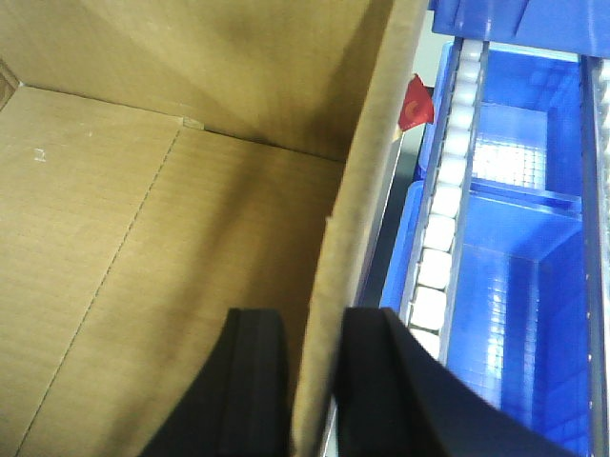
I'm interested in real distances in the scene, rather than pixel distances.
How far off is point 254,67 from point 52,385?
0.21m

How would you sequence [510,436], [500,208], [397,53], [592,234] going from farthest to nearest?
1. [500,208]
2. [592,234]
3. [397,53]
4. [510,436]

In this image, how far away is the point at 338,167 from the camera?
334 millimetres

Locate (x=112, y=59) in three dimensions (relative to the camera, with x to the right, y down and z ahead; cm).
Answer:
(-12.3, -9.9, 30.5)

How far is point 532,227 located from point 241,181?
2.324 feet

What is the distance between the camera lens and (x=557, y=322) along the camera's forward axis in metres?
0.85

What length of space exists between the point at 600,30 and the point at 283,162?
1.311ft

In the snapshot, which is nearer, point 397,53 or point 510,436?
point 510,436

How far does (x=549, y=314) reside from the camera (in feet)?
2.90

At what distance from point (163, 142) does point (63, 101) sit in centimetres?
8.9

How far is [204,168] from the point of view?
33.4 centimetres

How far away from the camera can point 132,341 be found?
282 millimetres

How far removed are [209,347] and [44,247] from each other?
131mm

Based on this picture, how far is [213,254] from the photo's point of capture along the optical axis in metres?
0.30

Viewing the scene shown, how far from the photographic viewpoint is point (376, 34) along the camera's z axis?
0.716ft

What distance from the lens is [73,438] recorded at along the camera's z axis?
25.9 centimetres

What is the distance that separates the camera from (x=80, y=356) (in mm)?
278

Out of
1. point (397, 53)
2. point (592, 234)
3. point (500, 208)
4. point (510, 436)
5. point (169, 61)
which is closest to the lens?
point (510, 436)

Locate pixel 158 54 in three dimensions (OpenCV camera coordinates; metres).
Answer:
(-0.088, -0.096, 0.287)

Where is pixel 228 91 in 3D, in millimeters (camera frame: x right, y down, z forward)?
(-48, -76, 298)

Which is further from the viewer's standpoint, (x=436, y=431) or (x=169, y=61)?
(x=169, y=61)

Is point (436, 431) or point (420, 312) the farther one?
point (420, 312)

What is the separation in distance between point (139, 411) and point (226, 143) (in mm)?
183
